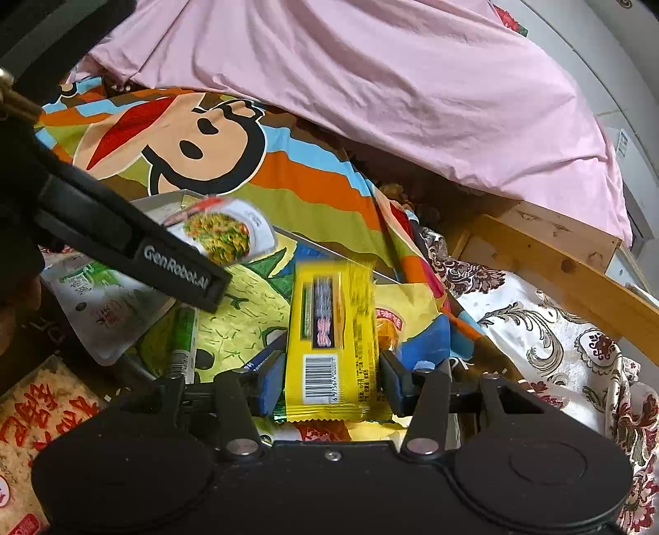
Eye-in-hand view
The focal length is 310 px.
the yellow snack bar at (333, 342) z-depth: 6 inches
